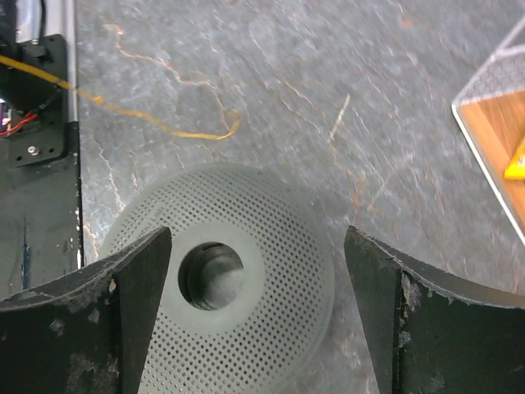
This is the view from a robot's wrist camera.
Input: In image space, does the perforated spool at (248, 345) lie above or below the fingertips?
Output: The perforated spool at (248, 345) appears below the fingertips in the camera image.
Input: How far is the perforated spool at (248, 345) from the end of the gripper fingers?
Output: I estimate 12.7 cm.
